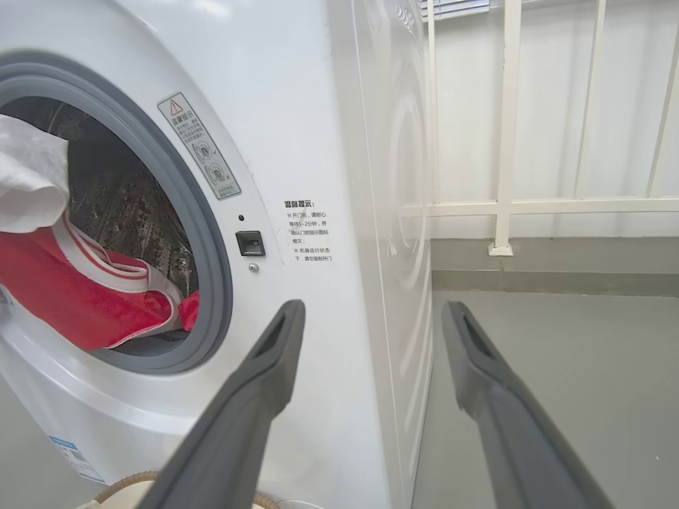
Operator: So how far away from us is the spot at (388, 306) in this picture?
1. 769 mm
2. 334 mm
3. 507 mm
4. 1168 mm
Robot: 2
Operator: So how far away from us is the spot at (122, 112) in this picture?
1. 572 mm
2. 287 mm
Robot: 2
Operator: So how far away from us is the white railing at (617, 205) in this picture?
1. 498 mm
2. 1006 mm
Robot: 2
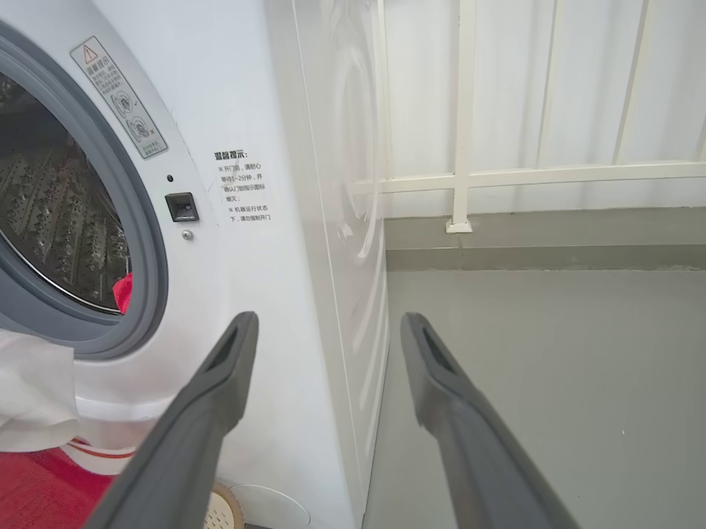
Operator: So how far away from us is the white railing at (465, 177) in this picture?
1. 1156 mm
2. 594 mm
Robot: 1
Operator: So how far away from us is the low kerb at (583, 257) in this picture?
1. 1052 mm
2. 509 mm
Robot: 1
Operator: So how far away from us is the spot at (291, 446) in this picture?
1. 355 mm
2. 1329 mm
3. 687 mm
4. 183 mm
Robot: 1
